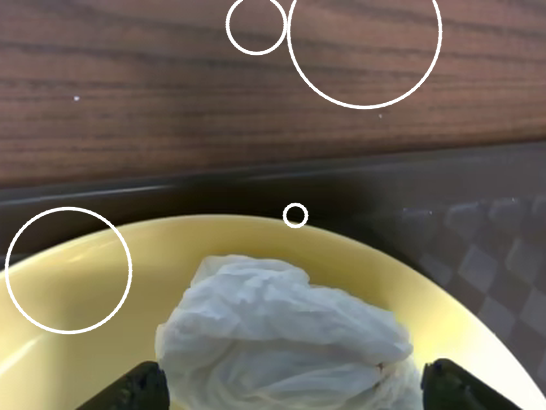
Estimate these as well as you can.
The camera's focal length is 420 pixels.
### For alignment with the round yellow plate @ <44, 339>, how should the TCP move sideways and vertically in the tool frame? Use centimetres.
6 centimeters left and 0 centimeters up to line up with the round yellow plate @ <44, 339>.

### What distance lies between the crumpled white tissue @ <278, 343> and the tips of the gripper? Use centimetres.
Close to 1 centimeter.

